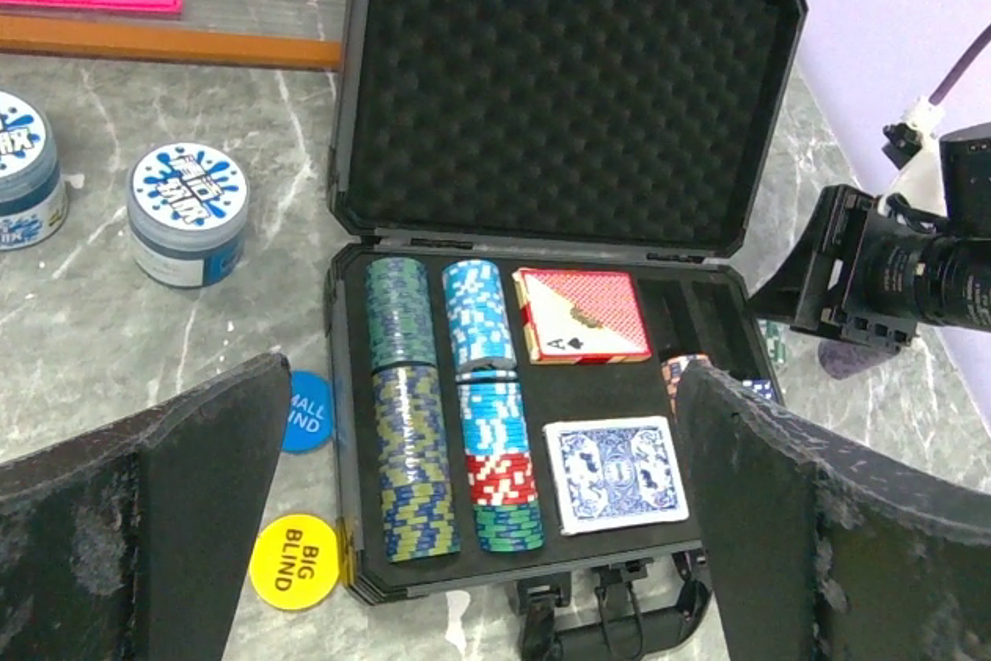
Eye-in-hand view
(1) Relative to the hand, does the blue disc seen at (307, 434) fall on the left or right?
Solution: Hmm, left.
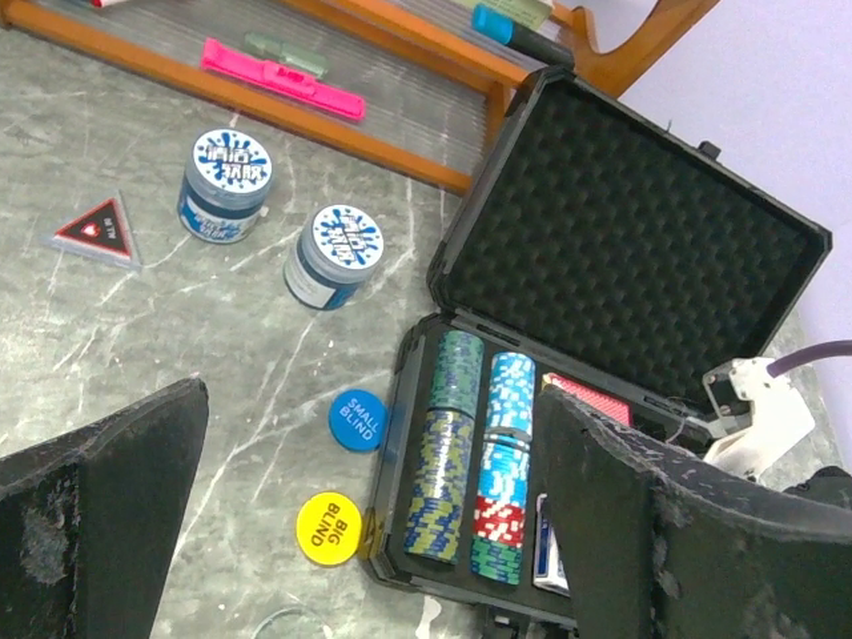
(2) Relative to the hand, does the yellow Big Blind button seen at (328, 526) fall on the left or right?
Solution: Hmm, left.
